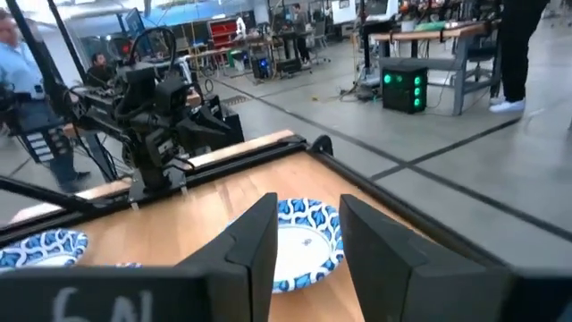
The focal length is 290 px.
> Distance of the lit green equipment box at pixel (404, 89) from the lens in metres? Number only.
3.11
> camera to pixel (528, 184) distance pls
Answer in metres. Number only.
1.73
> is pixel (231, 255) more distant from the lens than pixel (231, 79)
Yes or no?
no
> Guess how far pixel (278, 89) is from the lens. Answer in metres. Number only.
4.76
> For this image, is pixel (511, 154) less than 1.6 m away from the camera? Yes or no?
no
